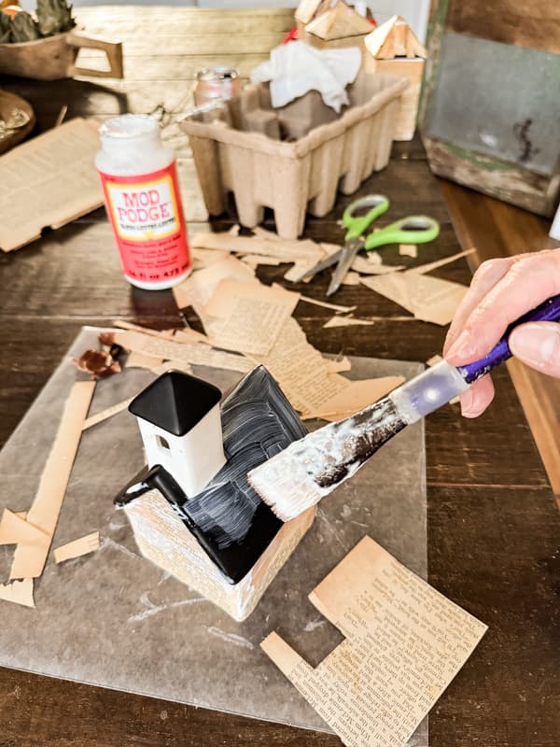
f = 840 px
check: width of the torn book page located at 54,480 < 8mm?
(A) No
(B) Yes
A
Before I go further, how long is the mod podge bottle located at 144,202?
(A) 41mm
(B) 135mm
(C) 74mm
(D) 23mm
B
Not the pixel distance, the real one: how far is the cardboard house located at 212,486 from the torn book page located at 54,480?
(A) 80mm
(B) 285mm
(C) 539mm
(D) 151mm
D
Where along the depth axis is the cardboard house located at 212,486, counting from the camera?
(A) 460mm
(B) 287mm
A
